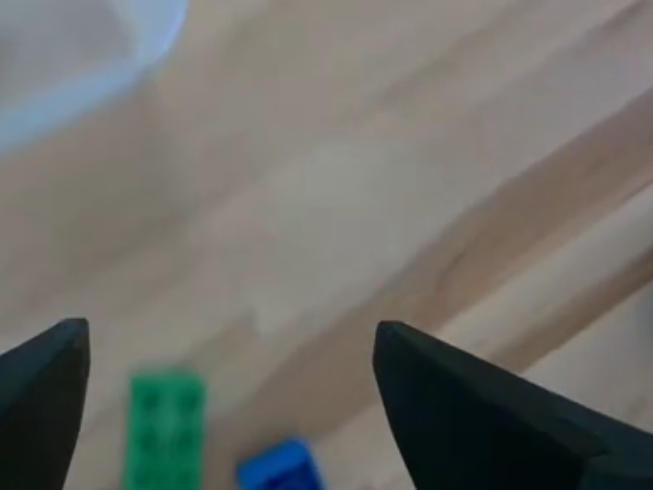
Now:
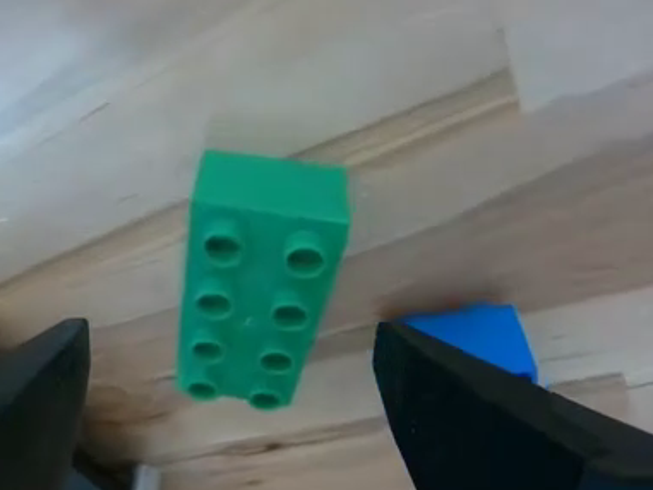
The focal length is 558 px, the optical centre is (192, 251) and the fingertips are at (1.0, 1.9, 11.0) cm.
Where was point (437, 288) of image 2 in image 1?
[260, 439]
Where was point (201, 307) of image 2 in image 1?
[141, 445]
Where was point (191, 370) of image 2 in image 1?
out of view
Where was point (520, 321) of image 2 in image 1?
[309, 454]
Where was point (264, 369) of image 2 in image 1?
[177, 489]
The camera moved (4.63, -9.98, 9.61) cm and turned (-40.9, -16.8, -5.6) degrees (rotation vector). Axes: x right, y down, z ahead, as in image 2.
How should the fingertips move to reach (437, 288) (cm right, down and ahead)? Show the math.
Match in image 1: (260, 439)
Lens distortion: small
Without the rotation = (260, 439) rotated by (40.9, 16.8, 5.6) degrees = (448, 34)
Parallax in y = 34 - 288 = -254 px
Pixels from centre = 34 - 251 = -217 px
Depth = (focal length * move down - pixels from centre * move ahead) / parallax = (558 * (-9.98) - (-217) * 9.61) / (-254) = (-5568.84 - (-2085.37)) / (-254) = -3483.47 / (-254) = 13.7 cm
Right of the camera = (x - centre x) * depth / focal length = (437 - 192) * 13.7 / 558 = 6.0 cm
Down from the camera = (y - centre y) * depth / focal length = (288 - 251) * 13.7 / 558 = 0.9 cm
From the fingertips = (right, down, depth) - fingertips = (6.0, 0.9, 13.7) - (1.0, 1.9, 11.0) = (5.0, -1.0, 2.7) cm
Between the fingers? no
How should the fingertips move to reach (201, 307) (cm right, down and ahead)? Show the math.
Match in image 1: (141, 445)
Lens distortion: small
Without the rotation = (141, 445) rotated by (40.9, 16.8, 5.6) degrees = (316, 28)
Parallax in y = 28 - 307 = -279 px
Pixels from centre = 28 - 251 = -223 px
Depth = (focal length * move down - pixels from centre * move ahead) / parallax = (558 * (-9.98) - (-223) * 9.61) / (-279) = (-5568.84 - (-2143.03)) / (-279) = -3425.81 / (-279) = 12.3 cm
Right of the camera = (x - centre x) * depth / focal length = (201 - 192) * 12.3 / 558 = 0.2 cm
Down from the camera = (y - centre y) * depth / focal length = (307 - 251) * 12.3 / 558 = 1.2 cm
From the fingertips = (right, down, depth) - fingertips = (0.2, 1.2, 12.3) - (1.0, 1.9, 11.0) = (-0.8, -0.7, 1.3) cm
Between the fingers? maybe
